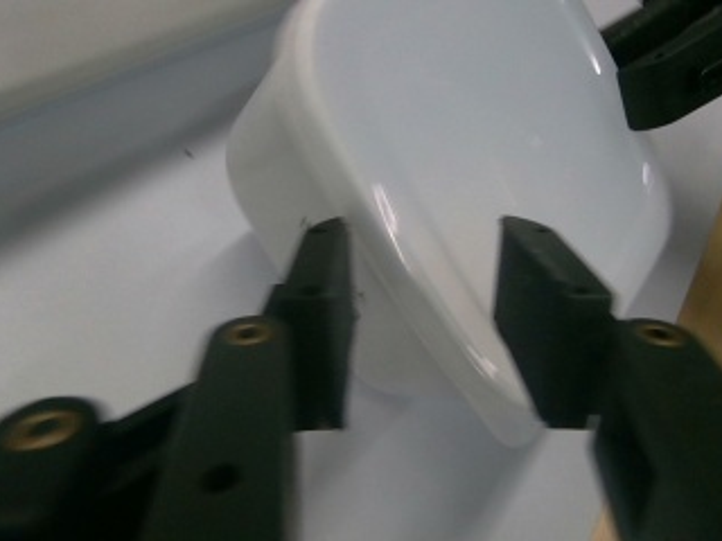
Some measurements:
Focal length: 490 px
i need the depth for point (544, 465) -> 16.5 centimeters
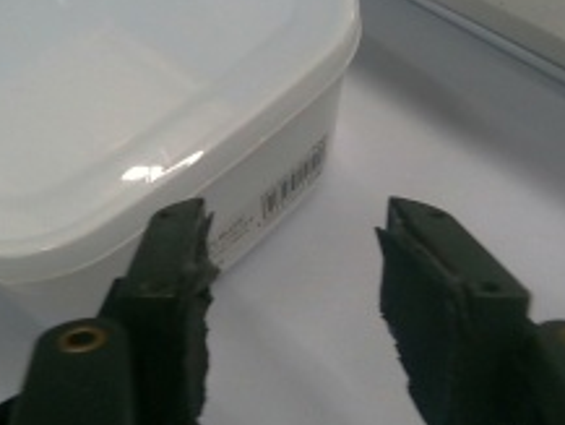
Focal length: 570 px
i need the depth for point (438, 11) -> 21.7 centimeters
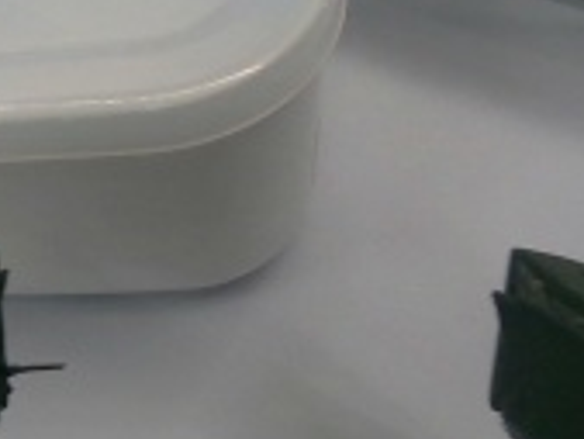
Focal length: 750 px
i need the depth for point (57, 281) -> 14.6 centimeters
